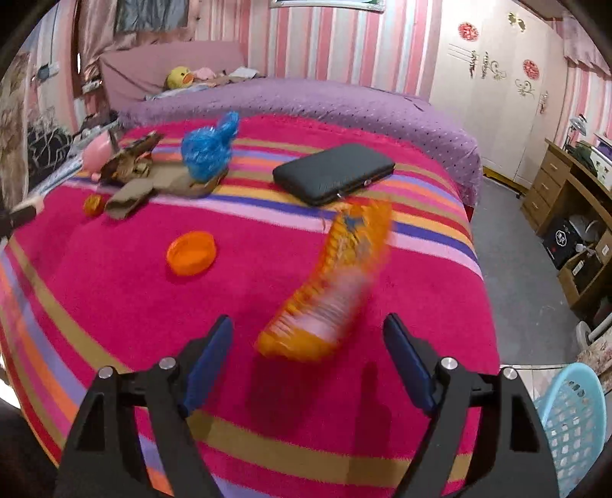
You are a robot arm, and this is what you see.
Looking at this photo, what's the depth of the striped blanket located at 115,326? Report lengths in centimeters. Just the number. 12.3
Please tell me the depth of the orange snack wrapper located at 329,284 as seen from the camera. Report lengths in centimeters. Just the number. 11.2
From the camera's point of view, is the spot at pixel 311,437 or the spot at pixel 498,281 farther away? spot at pixel 498,281
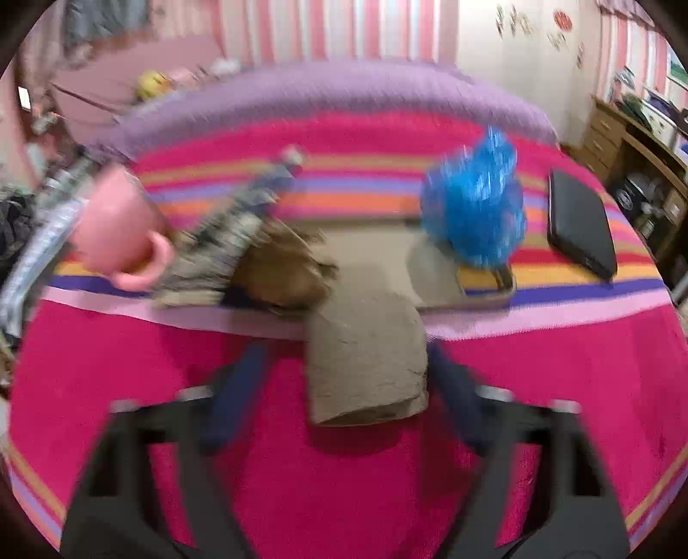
Looking at this photo, what's the depth of the pink bed located at 171,387? Report lengths in centimeters. Just the number. 11.0
Please tell me the depth of the flat brown cardboard located at 368,366 as seen from the camera. Report lengths in centimeters. Just the number. 9.9
From the camera's point of view, is the spot at pixel 397,204 or the spot at pixel 527,268 farther away? spot at pixel 397,204
